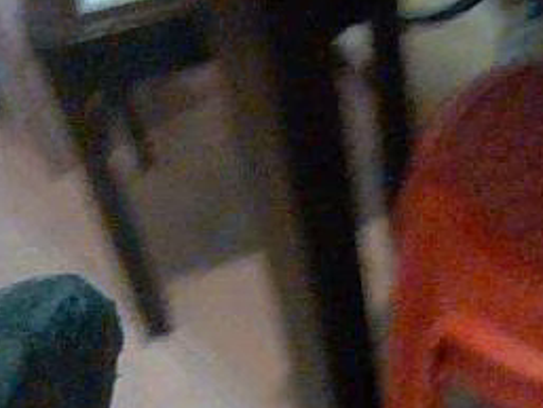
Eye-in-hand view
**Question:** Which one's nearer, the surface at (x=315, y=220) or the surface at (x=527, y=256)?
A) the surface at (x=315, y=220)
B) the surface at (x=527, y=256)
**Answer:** B) the surface at (x=527, y=256)

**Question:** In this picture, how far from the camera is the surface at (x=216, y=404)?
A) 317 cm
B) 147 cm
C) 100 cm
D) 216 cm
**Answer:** C) 100 cm

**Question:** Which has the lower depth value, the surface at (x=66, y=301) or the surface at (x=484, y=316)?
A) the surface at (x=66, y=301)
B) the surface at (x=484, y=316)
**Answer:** A) the surface at (x=66, y=301)

